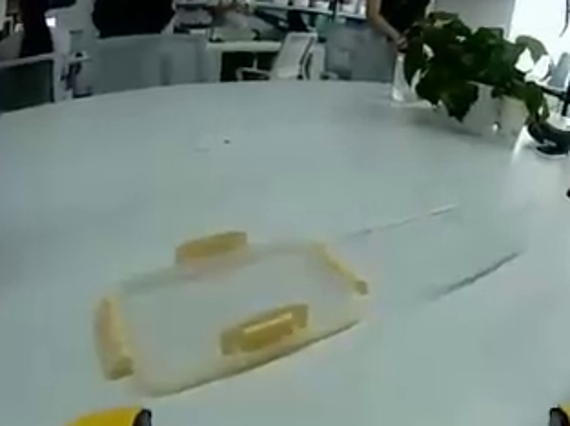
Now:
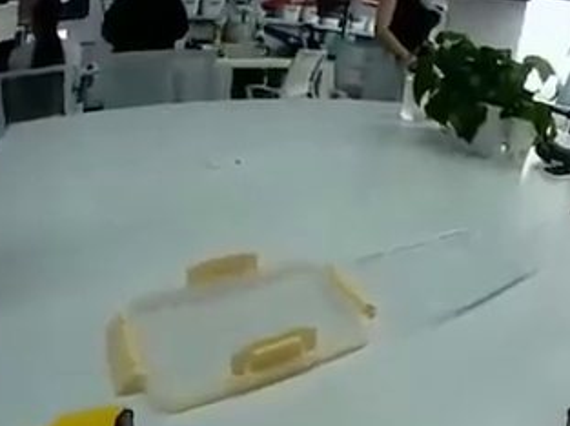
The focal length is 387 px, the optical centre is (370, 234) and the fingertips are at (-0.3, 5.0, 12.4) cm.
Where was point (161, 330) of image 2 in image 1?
[149, 311]
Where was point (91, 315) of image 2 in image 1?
[79, 299]
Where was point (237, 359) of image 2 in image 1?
[226, 338]
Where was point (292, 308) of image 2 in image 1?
[282, 286]
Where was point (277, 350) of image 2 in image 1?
[268, 328]
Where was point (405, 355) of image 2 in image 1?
[398, 332]
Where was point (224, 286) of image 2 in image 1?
[213, 265]
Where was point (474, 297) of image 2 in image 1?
[467, 274]
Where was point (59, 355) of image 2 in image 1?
[48, 340]
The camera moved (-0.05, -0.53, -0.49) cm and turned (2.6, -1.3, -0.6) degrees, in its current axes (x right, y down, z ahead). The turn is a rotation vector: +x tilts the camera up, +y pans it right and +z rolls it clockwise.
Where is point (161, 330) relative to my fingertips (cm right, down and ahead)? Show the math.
Match in image 1: (149, 311)
Lens distortion: too large to triangulate
Depth by eye ≈ 25.2 cm
Right of the camera ≈ -15.5 cm
Down from the camera ≈ 7.2 cm
From the fingertips = (right, down, depth) − fingertips = (-15.5, 7.2, 25.2) − (-0.3, 5.0, 12.4) = (-15.2, 2.2, 12.8) cm
Would closing now pinch that exact spot? no
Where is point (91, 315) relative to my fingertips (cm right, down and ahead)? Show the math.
Match in image 1: (79, 299)
Lens distortion: too large to triangulate
Depth by eye ≈ 24.4 cm
Right of the camera ≈ -22.2 cm
Down from the camera ≈ 6.5 cm
From the fingertips = (right, down, depth) − fingertips = (-22.2, 6.5, 24.4) − (-0.3, 5.0, 12.4) = (-21.9, 1.5, 12.0) cm
Would closing now pinch that exact spot? no
